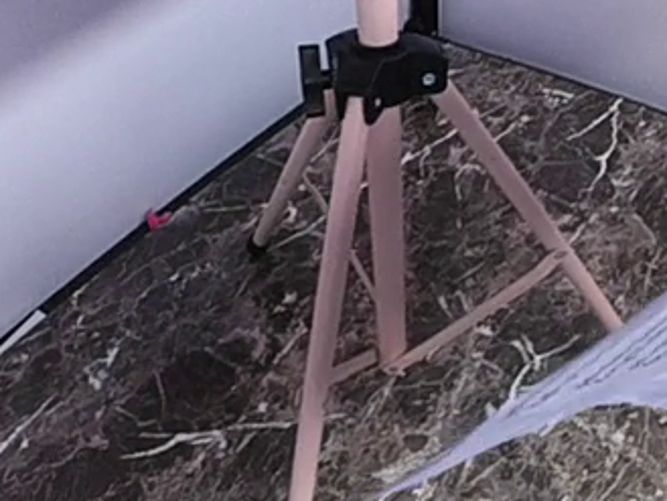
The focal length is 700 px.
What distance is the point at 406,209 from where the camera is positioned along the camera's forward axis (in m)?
0.652

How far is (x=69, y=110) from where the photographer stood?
563 mm

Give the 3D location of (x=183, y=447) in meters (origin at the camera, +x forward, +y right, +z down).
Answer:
(0.491, -0.111, 0.144)

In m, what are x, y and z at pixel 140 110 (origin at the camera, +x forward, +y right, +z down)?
(0.629, -0.182, -0.130)

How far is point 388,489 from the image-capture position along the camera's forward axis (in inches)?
17.11

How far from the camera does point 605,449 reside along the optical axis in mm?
455

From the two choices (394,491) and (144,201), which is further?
(144,201)

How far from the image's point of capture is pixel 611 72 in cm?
83.1

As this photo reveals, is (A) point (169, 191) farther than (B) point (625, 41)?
No

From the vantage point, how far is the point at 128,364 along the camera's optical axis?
0.551 meters

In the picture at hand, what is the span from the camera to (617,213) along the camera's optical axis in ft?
2.044

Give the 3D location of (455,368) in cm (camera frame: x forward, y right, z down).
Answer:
(52.1, 9.2, 9.0)

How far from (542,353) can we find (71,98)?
1.448 ft

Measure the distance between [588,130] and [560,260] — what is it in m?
0.363

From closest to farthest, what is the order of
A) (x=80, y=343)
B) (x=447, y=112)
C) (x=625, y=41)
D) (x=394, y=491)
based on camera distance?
(x=447, y=112) < (x=394, y=491) < (x=80, y=343) < (x=625, y=41)

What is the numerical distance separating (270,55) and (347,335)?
1.128ft

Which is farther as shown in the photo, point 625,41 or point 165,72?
point 625,41

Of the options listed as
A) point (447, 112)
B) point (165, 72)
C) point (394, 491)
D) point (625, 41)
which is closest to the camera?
point (447, 112)

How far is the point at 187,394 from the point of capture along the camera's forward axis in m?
0.524

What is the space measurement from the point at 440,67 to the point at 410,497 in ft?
0.933

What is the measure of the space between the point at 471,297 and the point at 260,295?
0.178 m

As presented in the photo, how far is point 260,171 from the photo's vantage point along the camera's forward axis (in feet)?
2.339

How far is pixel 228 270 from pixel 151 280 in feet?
0.235
